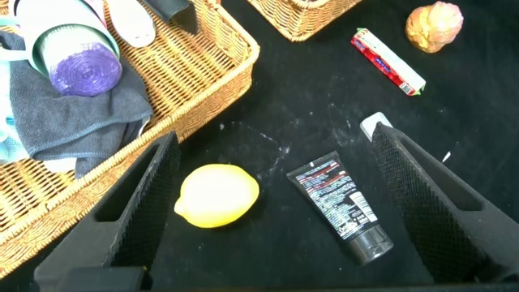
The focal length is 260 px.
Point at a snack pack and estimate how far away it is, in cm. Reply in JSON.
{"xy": [388, 62], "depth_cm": 39.4}
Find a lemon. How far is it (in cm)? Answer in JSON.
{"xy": [216, 195], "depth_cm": 25.9}
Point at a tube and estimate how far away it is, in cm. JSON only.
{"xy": [340, 204], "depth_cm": 29.6}
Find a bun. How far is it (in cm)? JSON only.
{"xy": [434, 26], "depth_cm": 39.9}
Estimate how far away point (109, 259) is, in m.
0.064
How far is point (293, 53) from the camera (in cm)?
40.2
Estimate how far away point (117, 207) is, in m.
0.081
